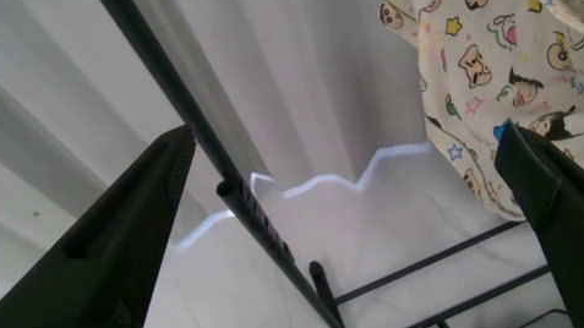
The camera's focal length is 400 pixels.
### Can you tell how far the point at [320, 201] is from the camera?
Around 1281 millimetres.

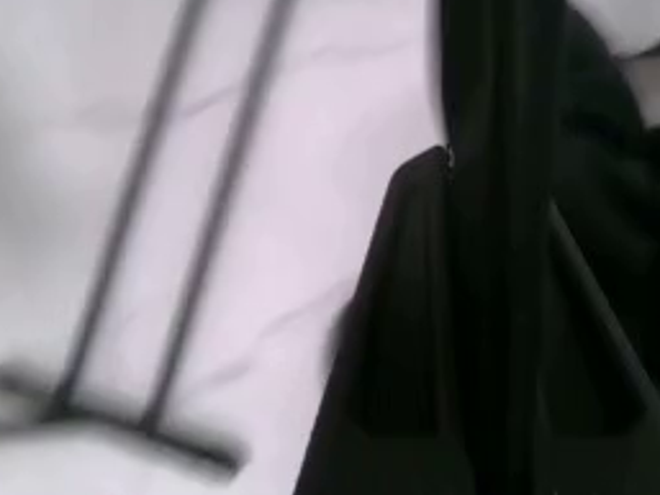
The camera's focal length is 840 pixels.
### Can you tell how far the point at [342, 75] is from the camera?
Around 1188 millimetres.

